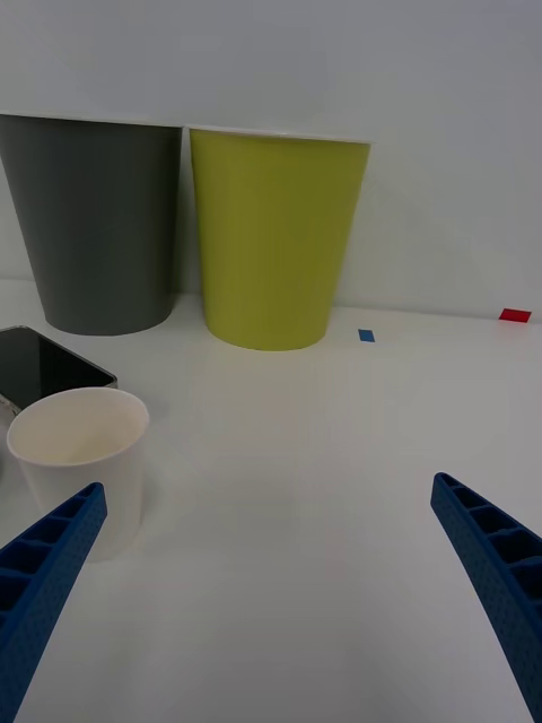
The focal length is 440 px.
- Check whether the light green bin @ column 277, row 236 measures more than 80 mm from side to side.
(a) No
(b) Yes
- (b)
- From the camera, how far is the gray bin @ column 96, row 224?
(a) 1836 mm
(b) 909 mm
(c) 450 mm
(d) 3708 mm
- (c)
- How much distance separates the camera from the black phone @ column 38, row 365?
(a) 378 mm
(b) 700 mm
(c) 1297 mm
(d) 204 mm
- (a)
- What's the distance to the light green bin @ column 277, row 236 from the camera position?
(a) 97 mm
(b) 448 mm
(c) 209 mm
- (b)
